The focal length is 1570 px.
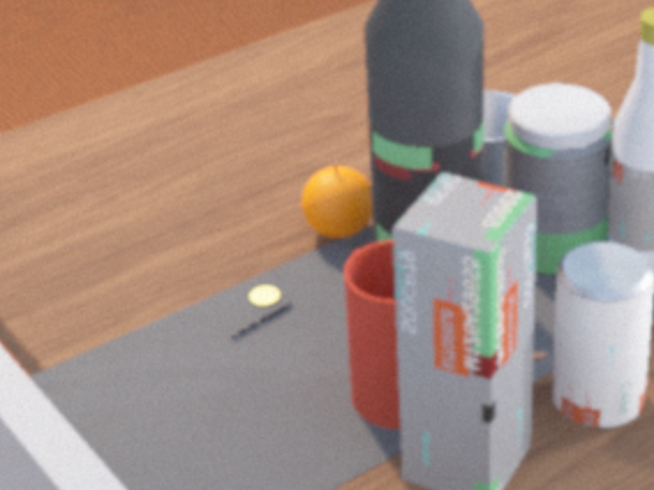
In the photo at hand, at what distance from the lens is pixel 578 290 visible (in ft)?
3.462

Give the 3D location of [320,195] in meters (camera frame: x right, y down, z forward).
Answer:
(-0.005, -0.041, 1.297)

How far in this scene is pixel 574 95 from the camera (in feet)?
4.050

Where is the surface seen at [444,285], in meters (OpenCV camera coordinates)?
(0.073, 0.025, 0.969)

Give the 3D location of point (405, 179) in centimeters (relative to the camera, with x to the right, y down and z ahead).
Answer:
(5.9, -4.9, 116.8)

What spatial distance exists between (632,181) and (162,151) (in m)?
0.474

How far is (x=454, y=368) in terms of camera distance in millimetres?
1004

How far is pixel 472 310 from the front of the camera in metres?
0.969

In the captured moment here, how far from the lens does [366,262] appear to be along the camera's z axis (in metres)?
1.123

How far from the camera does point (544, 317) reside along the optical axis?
1225 mm

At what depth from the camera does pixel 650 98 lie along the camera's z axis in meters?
1.156

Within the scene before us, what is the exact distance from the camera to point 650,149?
116.7 cm

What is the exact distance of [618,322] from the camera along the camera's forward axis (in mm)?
1058
